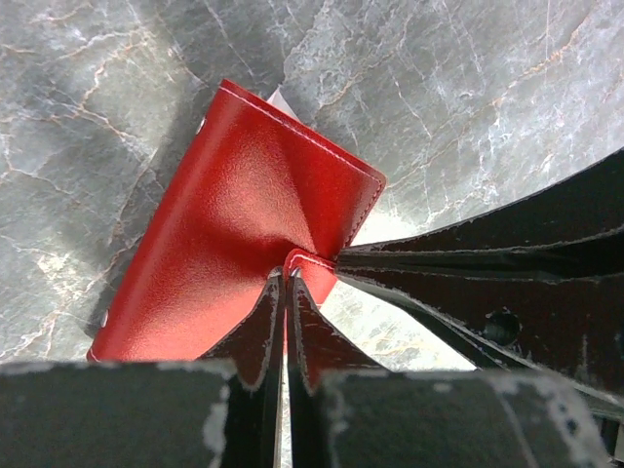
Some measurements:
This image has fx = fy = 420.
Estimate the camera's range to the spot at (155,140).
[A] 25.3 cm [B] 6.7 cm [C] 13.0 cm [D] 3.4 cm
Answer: C
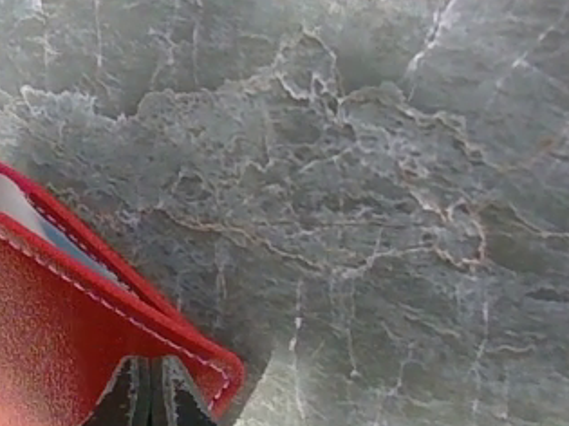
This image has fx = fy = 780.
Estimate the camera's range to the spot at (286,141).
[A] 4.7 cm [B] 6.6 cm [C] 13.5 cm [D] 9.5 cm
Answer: C
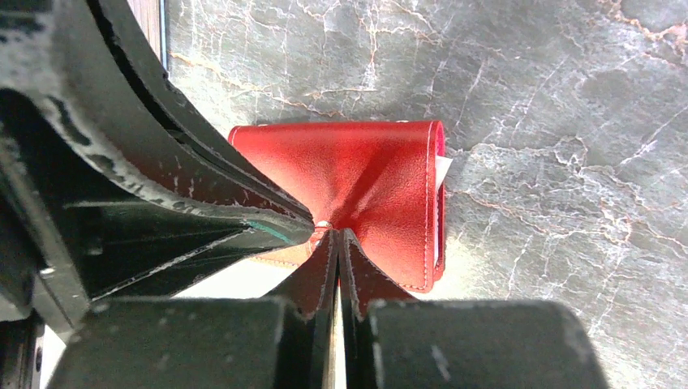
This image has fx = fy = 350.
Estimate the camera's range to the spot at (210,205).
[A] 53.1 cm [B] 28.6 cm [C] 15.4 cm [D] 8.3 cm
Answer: D
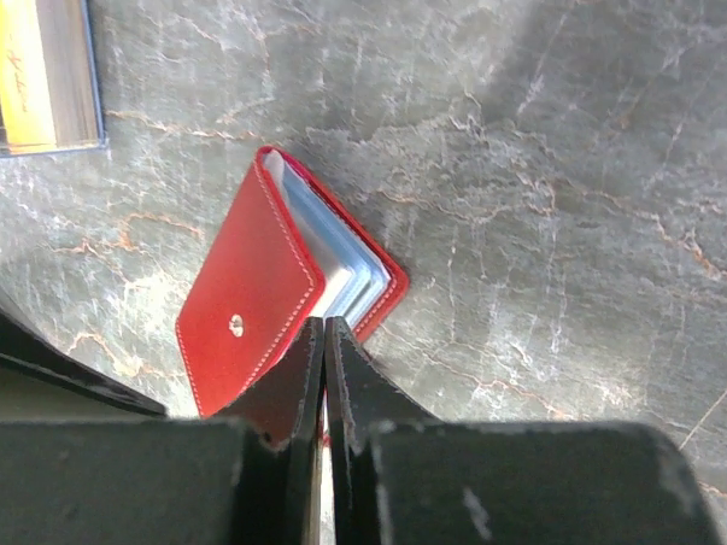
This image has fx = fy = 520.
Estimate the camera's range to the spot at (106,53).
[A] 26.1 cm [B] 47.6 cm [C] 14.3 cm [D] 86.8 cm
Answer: A
